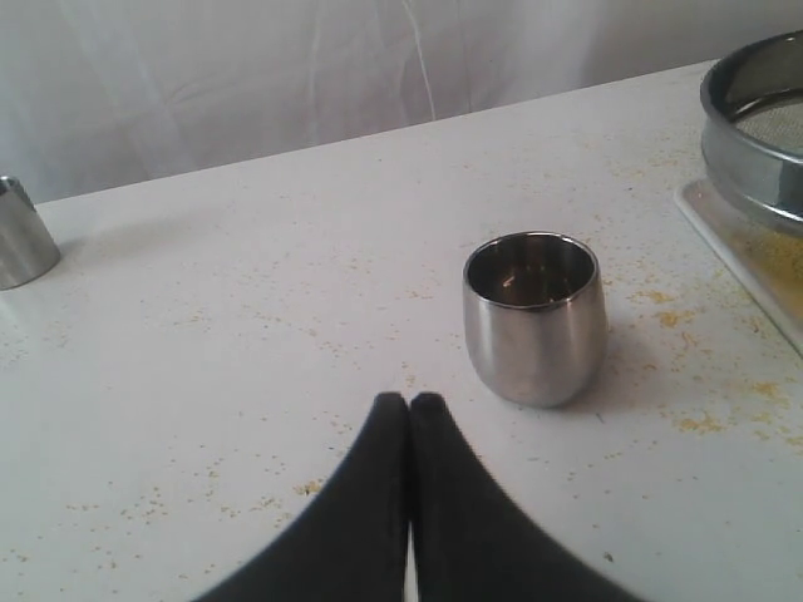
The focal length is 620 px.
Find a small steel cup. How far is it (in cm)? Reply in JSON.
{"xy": [556, 356], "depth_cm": 29.4}
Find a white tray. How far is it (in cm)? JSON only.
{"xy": [765, 257], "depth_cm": 39.5}
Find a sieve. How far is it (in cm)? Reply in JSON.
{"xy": [750, 93], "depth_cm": 40.2}
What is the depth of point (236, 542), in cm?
28.7
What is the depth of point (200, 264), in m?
0.524
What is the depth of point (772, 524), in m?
0.250
